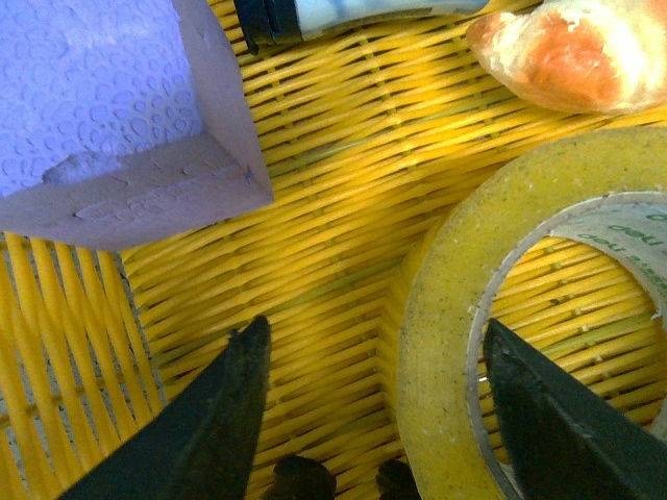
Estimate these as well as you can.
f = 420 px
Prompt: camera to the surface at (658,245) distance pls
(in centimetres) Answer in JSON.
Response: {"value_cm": 11.3}

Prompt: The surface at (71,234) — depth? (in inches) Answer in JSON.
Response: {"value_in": 4.3}

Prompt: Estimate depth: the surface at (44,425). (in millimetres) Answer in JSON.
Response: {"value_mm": 104}

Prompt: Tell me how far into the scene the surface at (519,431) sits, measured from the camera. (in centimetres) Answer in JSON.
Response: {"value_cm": 8.4}

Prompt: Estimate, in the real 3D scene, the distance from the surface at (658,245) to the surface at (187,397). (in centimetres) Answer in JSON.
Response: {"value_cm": 12.4}

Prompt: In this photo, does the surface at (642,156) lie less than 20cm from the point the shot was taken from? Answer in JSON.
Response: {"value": true}

